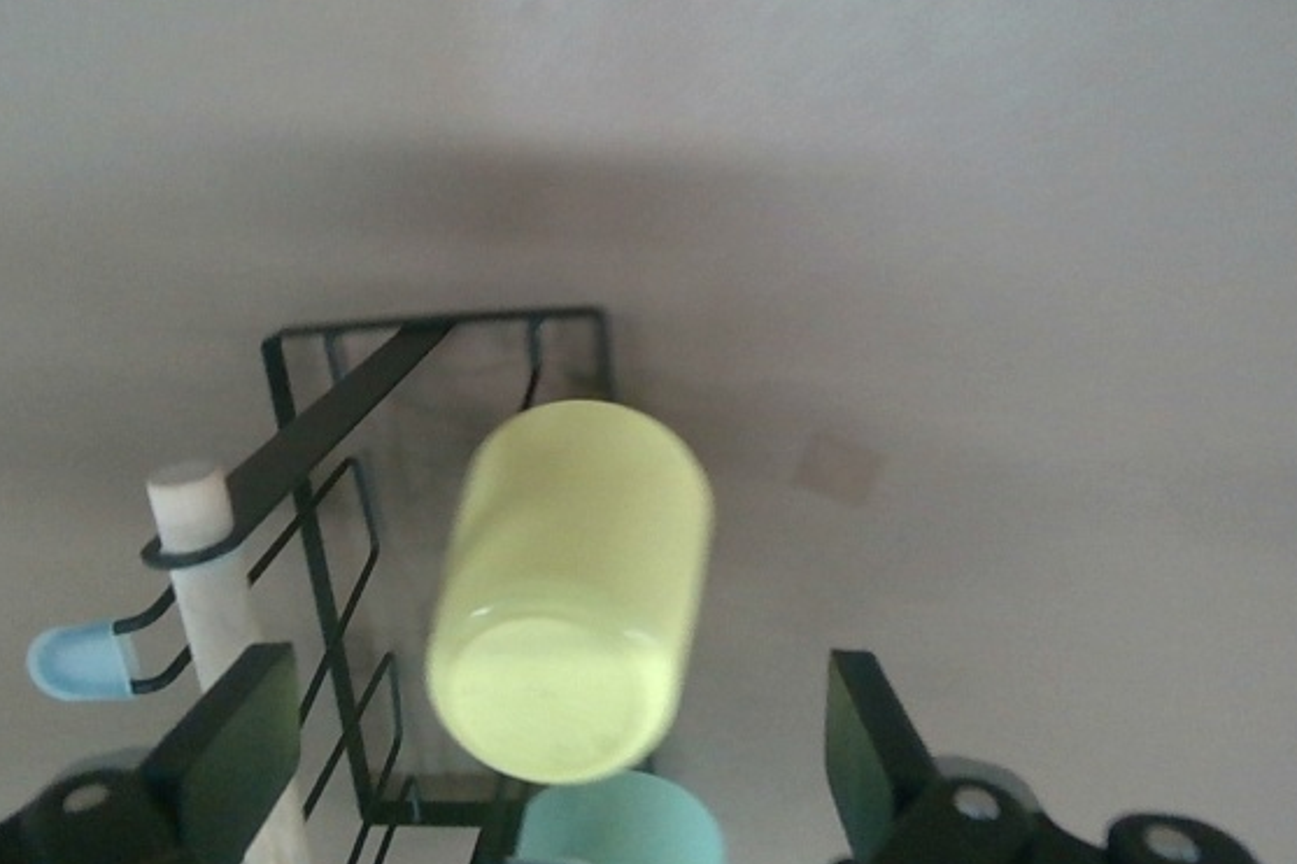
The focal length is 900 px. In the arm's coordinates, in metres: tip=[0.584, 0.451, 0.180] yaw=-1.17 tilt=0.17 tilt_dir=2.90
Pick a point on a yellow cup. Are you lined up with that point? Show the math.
Yellow cup: pixel (571, 583)
Where the gripper would land: (611, 509)
Error right in the picture ≈ -0.007 m
Error up in the picture ≈ -0.008 m
Picture right, in the arm's axes = (cos(yaw), sin(yaw)) = (cos(-1.17), sin(-1.17)) = (0.390, -0.921)
Picture up, in the arm's axes = (-sin(yaw), cos(yaw)) = (0.921, 0.390)
Move = error right × picture right + error up × picture up = -0.007 × (0.390, -0.921) + (-0.008) × (0.921, 0.390) = (-0.010, 0.003) m
Goal = tip + move = (0.584, 0.451) + (-0.010, 0.003) = (0.574, 0.454) m
Distance to move = √((-0.010)² + 0.003²) = 0.010 m
Lined up (within 0.02 m)? 0.010 < 0.02, so yes
